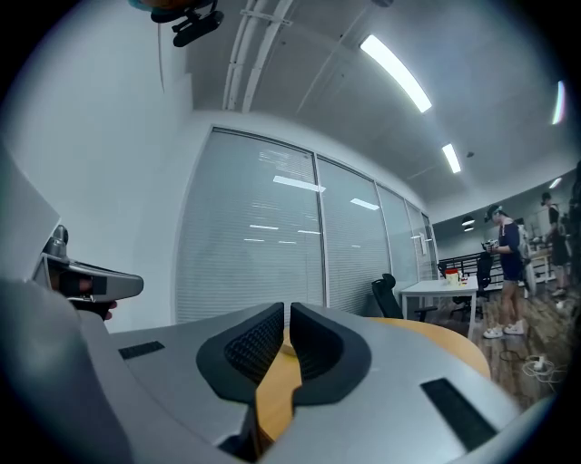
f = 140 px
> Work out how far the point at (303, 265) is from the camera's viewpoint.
1.010 meters.
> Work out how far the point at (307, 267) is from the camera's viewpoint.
1.021 meters.
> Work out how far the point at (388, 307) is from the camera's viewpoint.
0.938 meters.
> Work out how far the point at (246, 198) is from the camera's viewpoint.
0.944 meters.
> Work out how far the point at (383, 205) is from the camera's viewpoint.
1.748 meters.
